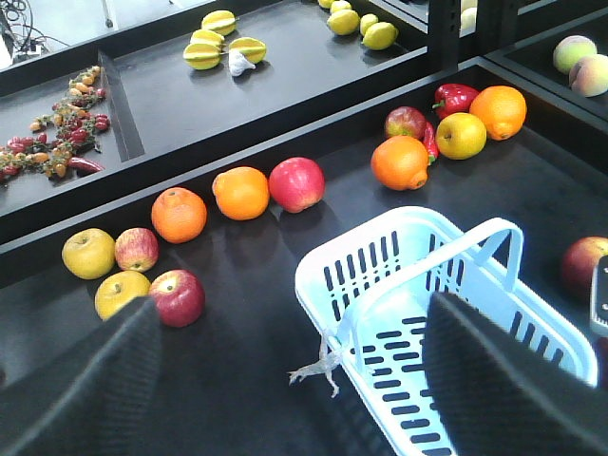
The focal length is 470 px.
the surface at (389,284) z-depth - 0.380 m
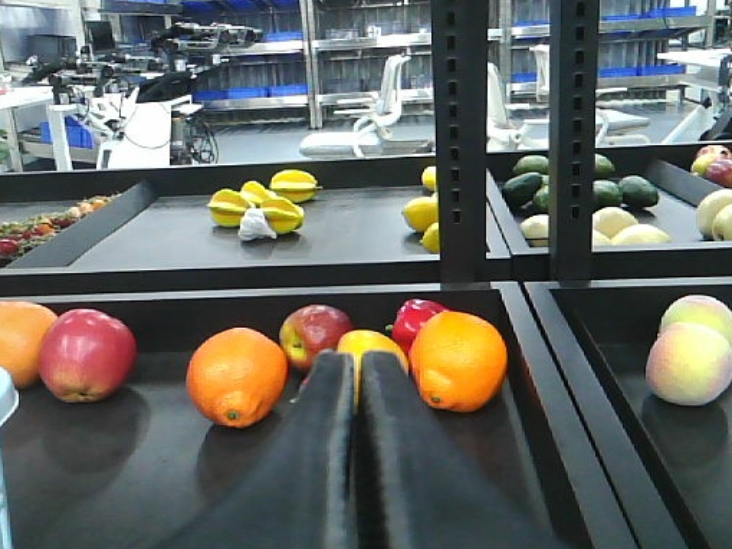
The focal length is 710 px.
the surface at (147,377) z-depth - 0.805 m
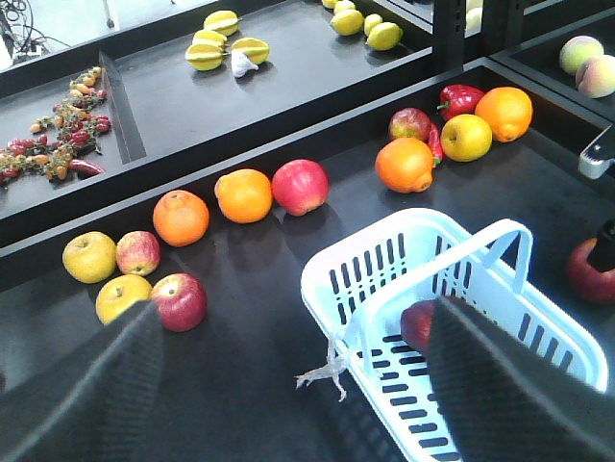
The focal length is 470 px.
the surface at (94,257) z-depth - 0.742 m
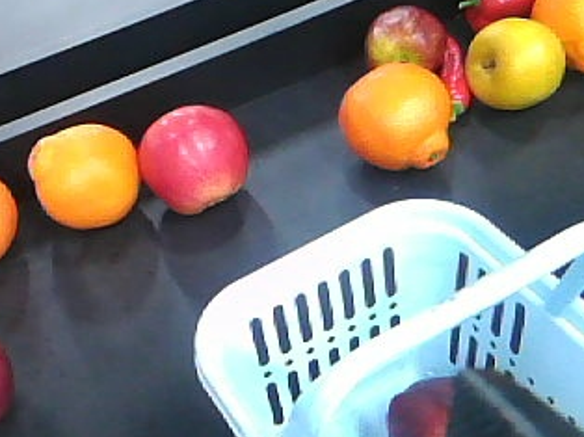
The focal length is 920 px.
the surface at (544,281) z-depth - 0.517 m
